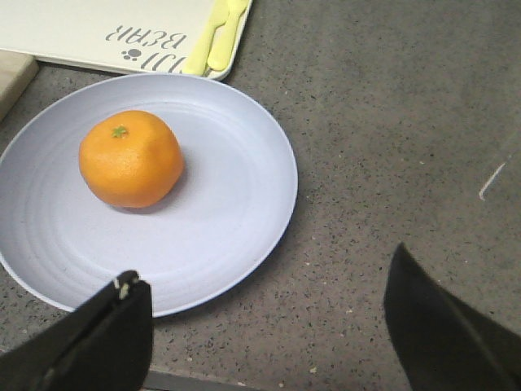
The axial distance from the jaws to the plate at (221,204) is twenty centimetres.
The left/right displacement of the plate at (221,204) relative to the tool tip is three centimetres to the left.
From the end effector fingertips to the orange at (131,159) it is nineteen centimetres.
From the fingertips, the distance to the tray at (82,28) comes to forty-four centimetres.
